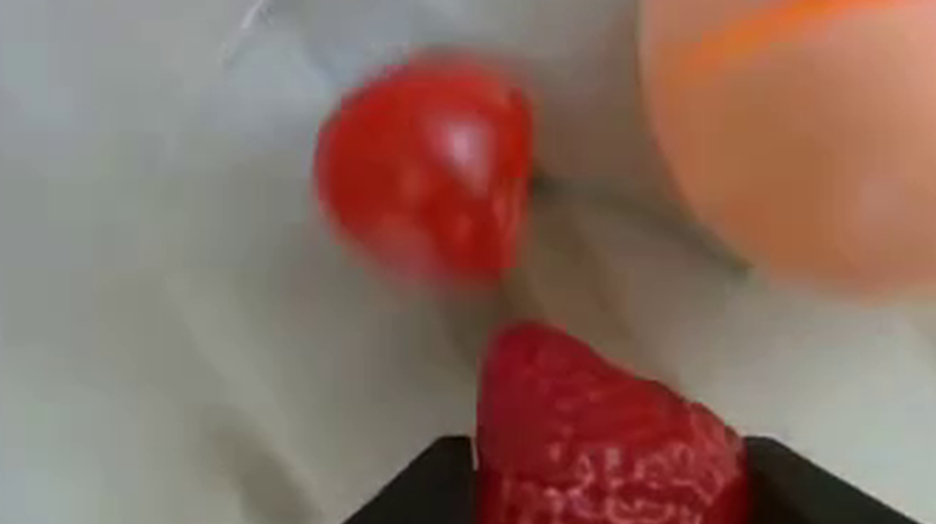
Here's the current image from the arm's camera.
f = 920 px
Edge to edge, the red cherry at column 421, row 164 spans 2.4 cm.
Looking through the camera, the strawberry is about 9.8 cm away.
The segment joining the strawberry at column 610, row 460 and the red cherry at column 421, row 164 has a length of 3.8 cm.
